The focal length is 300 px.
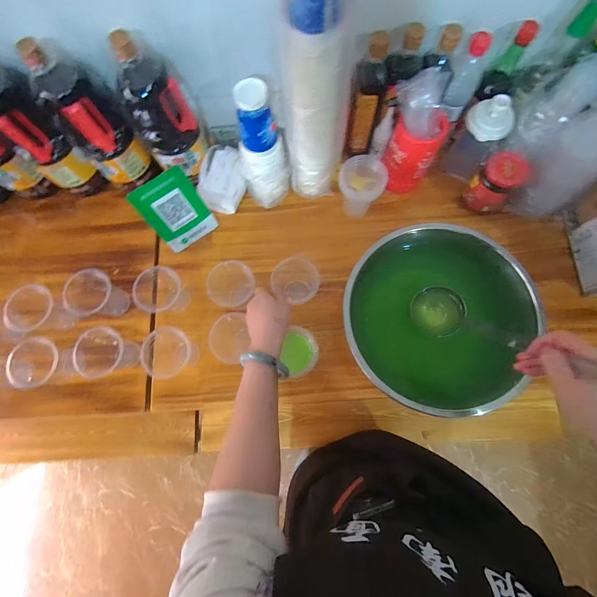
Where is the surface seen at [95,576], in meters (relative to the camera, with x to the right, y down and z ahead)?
(-0.721, 0.986, 1.066)

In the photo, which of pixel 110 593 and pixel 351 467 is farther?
pixel 110 593

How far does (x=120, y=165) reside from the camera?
1.978 ft

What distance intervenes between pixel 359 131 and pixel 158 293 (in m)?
0.531

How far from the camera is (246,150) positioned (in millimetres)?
561

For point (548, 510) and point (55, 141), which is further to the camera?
point (548, 510)

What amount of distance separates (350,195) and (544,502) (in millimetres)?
1360

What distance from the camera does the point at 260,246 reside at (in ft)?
2.089

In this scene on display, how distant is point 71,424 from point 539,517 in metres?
1.588

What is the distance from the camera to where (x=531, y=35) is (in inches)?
18.69

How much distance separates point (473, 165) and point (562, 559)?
4.711 feet

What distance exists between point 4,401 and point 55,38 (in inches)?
26.16

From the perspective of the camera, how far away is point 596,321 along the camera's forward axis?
58.1 cm

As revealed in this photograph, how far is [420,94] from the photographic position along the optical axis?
0.503 meters

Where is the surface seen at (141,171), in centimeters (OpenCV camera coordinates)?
(-33.0, -26.7, 63.2)

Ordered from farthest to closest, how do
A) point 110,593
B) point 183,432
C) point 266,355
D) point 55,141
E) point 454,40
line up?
point 110,593
point 183,432
point 55,141
point 454,40
point 266,355

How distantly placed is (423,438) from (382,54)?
862 mm

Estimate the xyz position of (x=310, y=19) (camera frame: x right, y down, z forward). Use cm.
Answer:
(1.3, -31.7, 34.2)

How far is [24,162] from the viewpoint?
612 millimetres

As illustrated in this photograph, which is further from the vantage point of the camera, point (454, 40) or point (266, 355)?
point (454, 40)

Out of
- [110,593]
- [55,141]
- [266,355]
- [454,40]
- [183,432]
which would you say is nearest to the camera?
[266,355]

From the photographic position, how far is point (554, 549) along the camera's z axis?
1.092 m

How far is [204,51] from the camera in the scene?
512 millimetres
